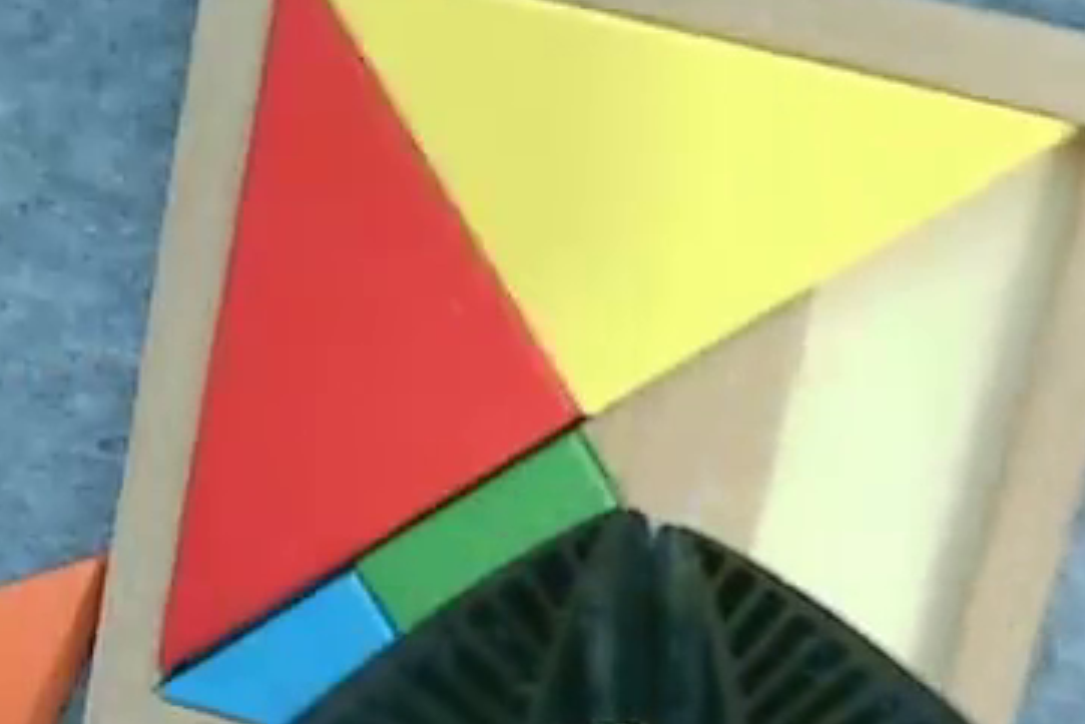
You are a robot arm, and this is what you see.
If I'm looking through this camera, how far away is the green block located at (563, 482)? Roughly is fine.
17 centimetres.
